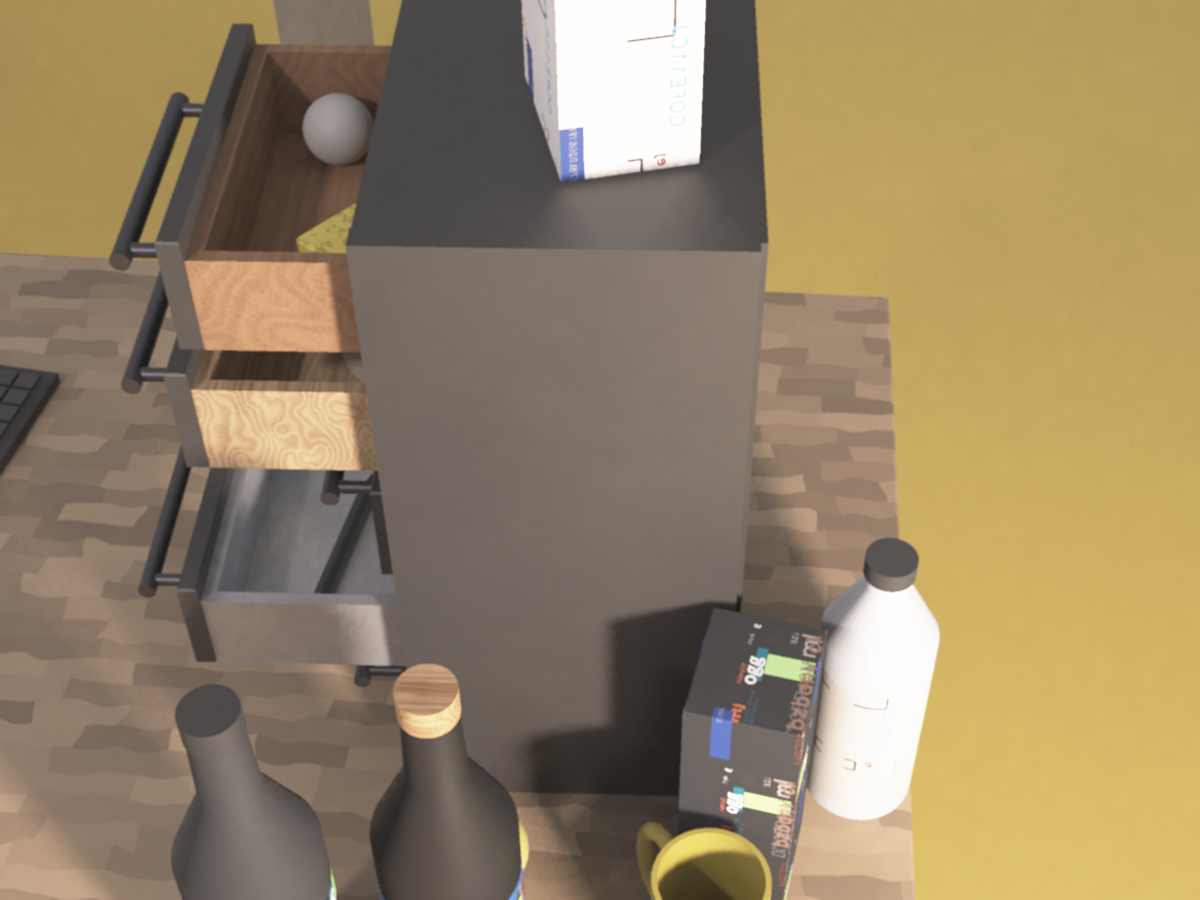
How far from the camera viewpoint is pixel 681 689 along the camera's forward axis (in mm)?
1020

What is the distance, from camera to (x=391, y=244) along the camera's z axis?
0.79m

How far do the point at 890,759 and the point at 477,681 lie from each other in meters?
0.26

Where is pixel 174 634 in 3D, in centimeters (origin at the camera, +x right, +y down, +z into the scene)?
(-29.8, 12.9, 119.8)

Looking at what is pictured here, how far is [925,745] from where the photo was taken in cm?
202.3

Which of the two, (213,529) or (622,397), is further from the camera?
(213,529)

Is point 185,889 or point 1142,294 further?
point 1142,294

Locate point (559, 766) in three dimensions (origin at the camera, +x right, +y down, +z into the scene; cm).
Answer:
(-2.6, 20.0, 108.1)

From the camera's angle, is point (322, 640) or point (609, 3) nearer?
point (609, 3)

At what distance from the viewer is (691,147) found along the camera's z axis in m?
0.83

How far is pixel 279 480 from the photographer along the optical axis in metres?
1.16

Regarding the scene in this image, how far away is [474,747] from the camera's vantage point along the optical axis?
107.0 centimetres

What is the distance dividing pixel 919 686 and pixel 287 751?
1.369ft

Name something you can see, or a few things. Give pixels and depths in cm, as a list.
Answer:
- ball [338, 129]: 94.8 cm
- bottle [442, 806]: 82.5 cm

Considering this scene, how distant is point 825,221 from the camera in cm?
273.7

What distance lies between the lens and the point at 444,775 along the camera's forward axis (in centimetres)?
81.3

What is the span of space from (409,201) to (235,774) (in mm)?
282

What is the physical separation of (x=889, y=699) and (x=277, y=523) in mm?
417
